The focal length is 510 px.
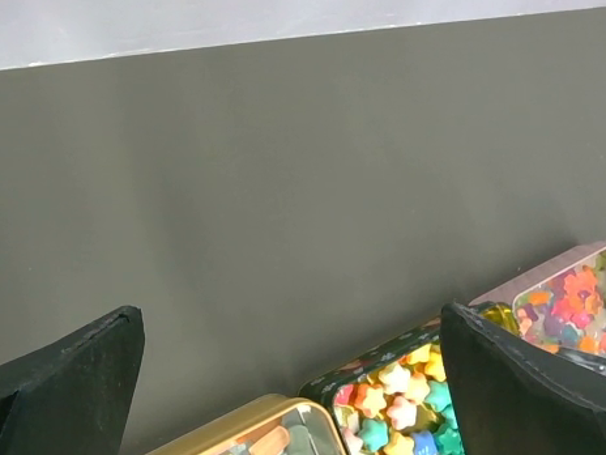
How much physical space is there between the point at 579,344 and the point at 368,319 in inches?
8.58

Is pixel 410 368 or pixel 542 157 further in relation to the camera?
pixel 542 157

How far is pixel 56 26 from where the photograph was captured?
31.4cm

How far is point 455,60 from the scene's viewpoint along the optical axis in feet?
1.634

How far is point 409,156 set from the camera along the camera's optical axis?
448 millimetres

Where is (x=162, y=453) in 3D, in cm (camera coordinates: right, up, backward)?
(-8.6, -13.7, -30.1)

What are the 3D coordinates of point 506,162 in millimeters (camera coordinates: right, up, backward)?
(193, 61, -494)

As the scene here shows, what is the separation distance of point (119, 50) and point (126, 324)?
284 mm

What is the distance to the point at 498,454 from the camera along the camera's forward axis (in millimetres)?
105

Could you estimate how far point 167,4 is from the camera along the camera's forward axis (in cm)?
33.4

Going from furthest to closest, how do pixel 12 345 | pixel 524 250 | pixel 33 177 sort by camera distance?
pixel 524 250, pixel 33 177, pixel 12 345

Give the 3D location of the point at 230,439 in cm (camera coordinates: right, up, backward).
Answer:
(-4.2, -12.2, -28.6)

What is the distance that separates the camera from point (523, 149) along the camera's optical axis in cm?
50.8

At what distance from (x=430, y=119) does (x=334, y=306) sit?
0.651ft

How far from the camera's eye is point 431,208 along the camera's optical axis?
1.459 ft

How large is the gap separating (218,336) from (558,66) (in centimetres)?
46.5

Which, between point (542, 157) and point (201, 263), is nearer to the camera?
point (201, 263)

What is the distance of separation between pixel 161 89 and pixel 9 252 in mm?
154

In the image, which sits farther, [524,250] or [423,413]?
[524,250]

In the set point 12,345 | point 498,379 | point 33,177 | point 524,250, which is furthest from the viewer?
point 524,250

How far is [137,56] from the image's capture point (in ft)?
1.214

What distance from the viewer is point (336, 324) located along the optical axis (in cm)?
38.3

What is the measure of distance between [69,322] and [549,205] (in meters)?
0.439
